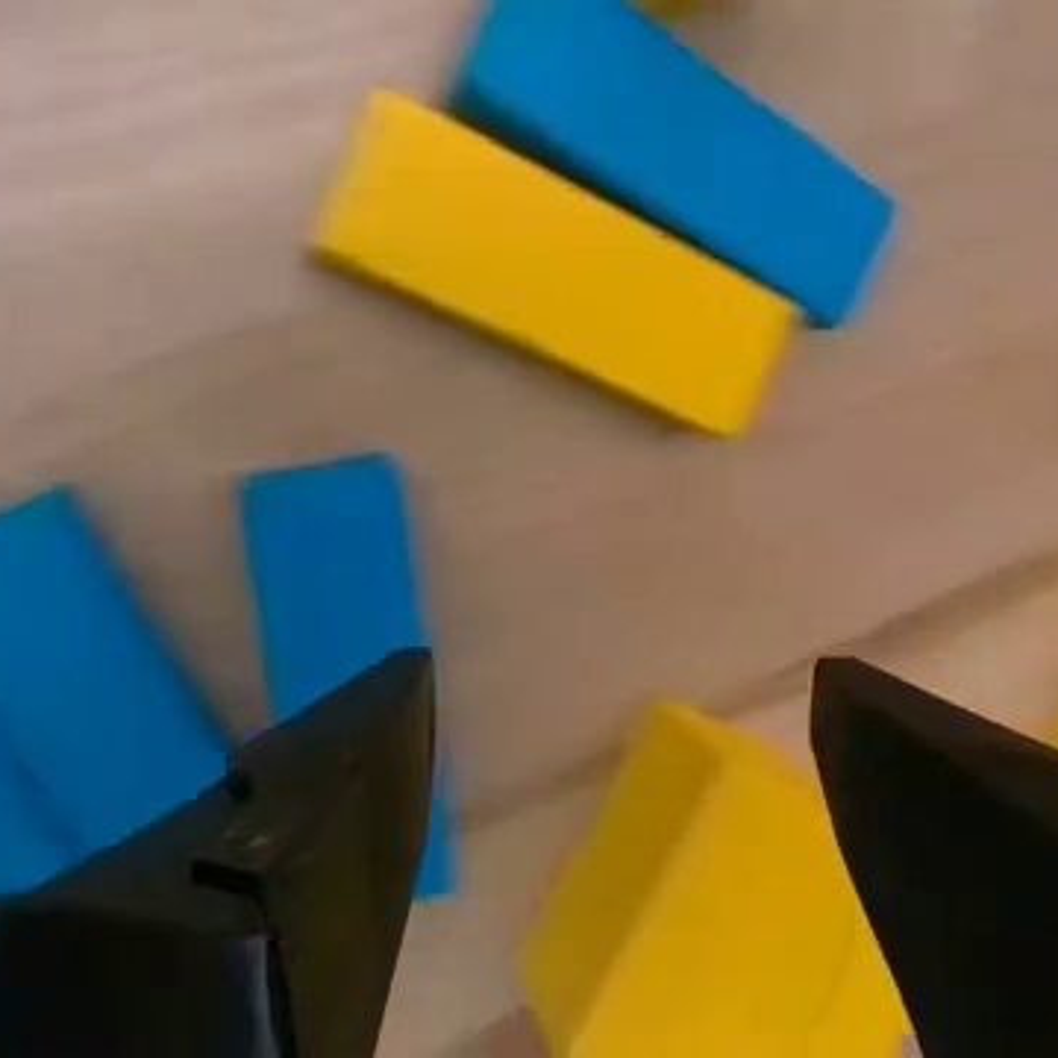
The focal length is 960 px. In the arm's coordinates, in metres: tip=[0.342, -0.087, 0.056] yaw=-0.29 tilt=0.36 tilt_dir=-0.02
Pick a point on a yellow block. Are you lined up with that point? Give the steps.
Yellow block: at (718, 912)
Going straight down, the gripper lands at: (478, 569)
Gap right in the picture ≈ 0.033 m
Gap up in the picture ≈ -0.057 m
Picture right, in the arm's axes = (cos(yaw), sin(yaw)) = (cos(-0.29), sin(-0.29)) = (0.958, -0.286)
Picture up, in the arm's axes = (-sin(yaw), cos(yaw)) = (0.286, 0.958)
Move = gap right * picture right + gap up * picture up = 0.033 * (0.958, -0.286) + (-0.057) * (0.286, 0.958) = (0.015, -0.064) m
Target = tip + move = (0.342, -0.087) + (0.015, -0.064) = (0.357, -0.151) m
Length of the move = sqrt(0.015^2 + (-0.064)^2) = 0.066 m
Lined up (within 0.02 m)? 0.066 >= 0.02, so no
